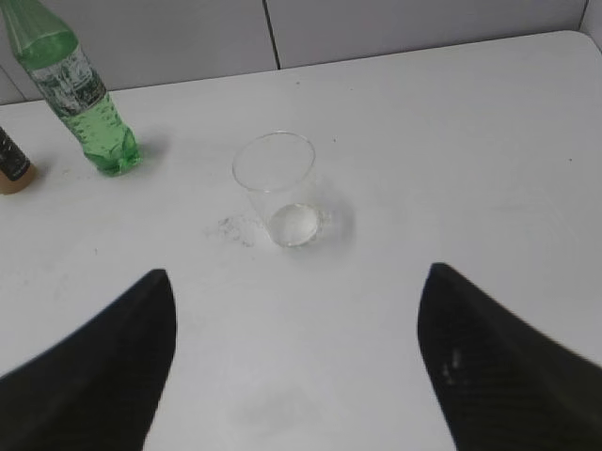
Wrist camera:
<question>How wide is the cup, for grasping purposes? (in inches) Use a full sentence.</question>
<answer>The cup is approximately 2.4 inches in width.</answer>
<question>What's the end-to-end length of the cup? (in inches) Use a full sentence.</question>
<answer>The real-world length of the cup comes to approximately 4.2 inches.</answer>
